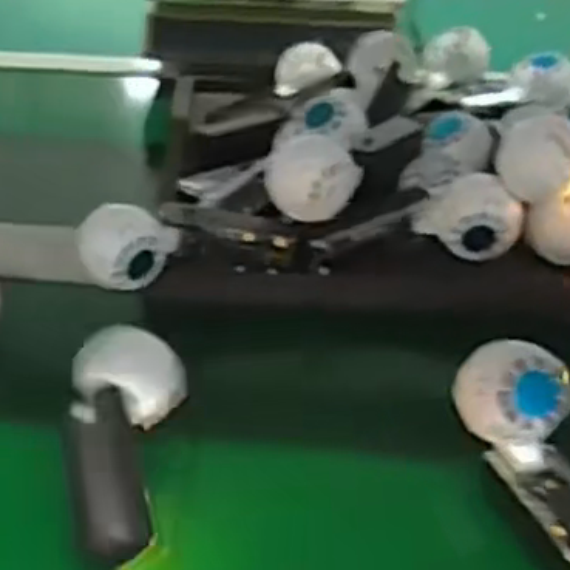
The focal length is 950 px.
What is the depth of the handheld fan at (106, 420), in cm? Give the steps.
Edge pixels: (142, 327), (86, 558)
Real span ≈ 14.5 cm
Span in pixels = √((142 − 86)² + (558 − 327)²) = 238 px
Distance = focal length × real span ÷ span in pixels = 950 × 14.5 ÷ 238 = 57.9 cm
